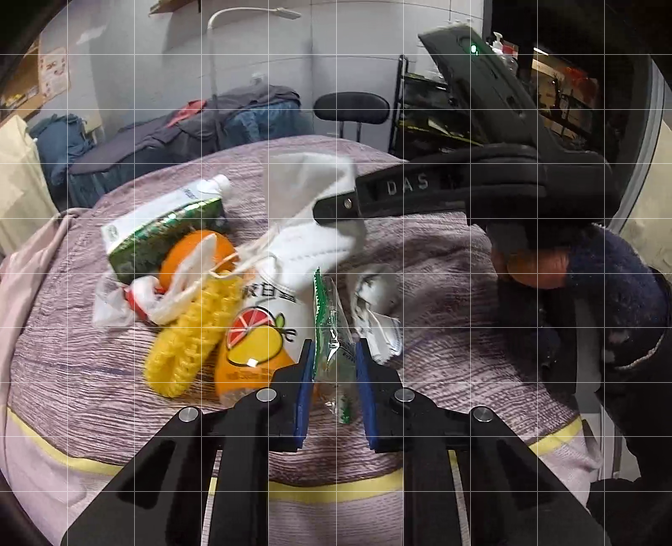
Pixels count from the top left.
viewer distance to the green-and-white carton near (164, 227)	17.5cm
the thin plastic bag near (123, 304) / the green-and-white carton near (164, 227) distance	7.4cm
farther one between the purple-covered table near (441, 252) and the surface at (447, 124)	The surface at (447, 124)
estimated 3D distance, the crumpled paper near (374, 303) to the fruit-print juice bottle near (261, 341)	8.0cm
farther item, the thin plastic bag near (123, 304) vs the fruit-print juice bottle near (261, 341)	The thin plastic bag
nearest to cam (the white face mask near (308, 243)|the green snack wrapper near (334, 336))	The green snack wrapper
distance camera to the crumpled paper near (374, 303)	17.2cm
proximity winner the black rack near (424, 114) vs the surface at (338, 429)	The surface at (338, 429)
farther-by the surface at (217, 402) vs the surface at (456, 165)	6.1cm
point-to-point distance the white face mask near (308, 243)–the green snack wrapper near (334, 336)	7.1cm
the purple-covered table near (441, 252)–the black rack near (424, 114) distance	57.1cm
